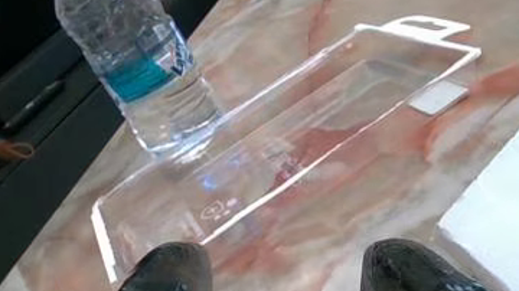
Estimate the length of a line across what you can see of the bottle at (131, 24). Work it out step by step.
Actual span: about 4.9 cm
Edge pixels: (85, 56), (161, 5)
Apparent span = sqrt((161 - 85)^2 + (56 - 5)^2) = 92 px
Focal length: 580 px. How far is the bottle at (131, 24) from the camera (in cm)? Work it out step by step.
Depth = focal length * actual span / apparent span = 580 * 4.9 / 92 = 30.9 cm
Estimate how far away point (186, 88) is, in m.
0.323
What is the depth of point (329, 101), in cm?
30.5
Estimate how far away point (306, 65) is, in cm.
33.0
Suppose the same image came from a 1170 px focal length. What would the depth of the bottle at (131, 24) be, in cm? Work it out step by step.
Depth = focal length * actual span / apparent span = 1170 * 4.9 / 92 = 62.3 cm
